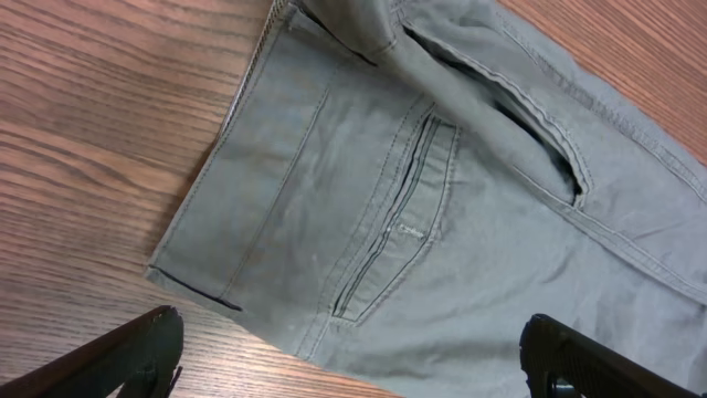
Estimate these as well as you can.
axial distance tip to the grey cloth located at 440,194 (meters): 0.147
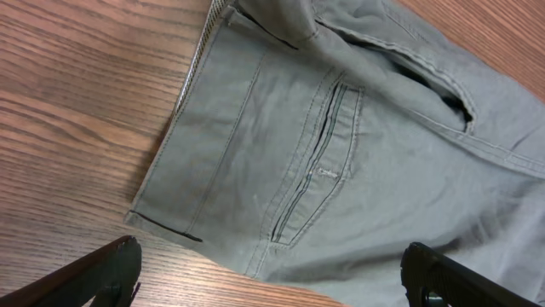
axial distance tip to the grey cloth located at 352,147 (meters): 0.148
